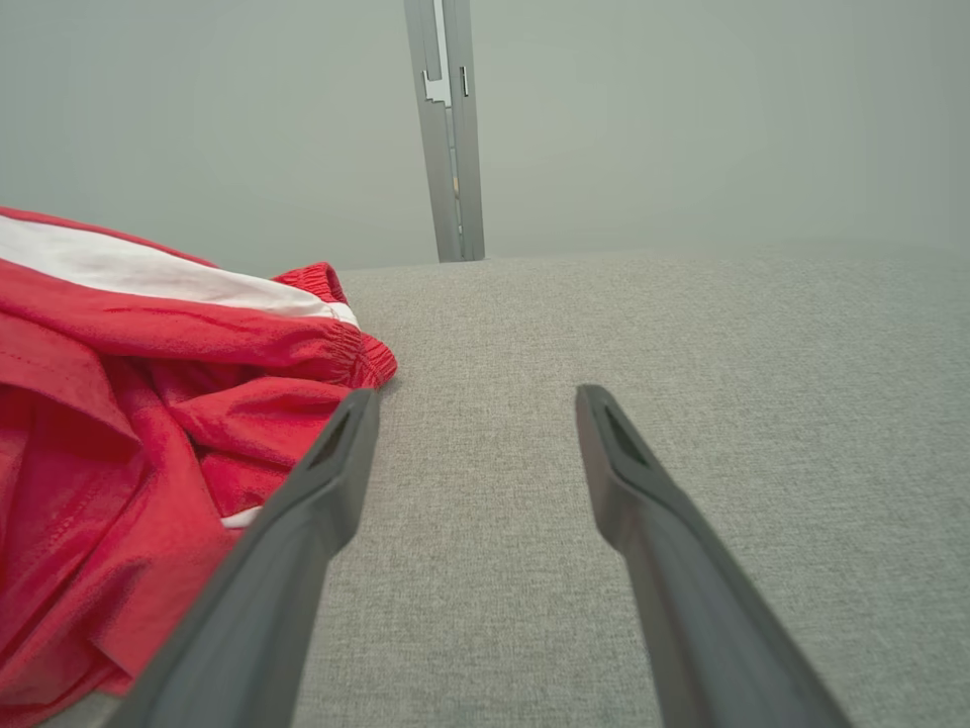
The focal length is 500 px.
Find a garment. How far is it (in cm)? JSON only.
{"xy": [119, 421], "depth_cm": 17.9}
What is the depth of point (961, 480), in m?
0.214
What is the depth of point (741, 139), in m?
0.675
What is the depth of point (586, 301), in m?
0.368
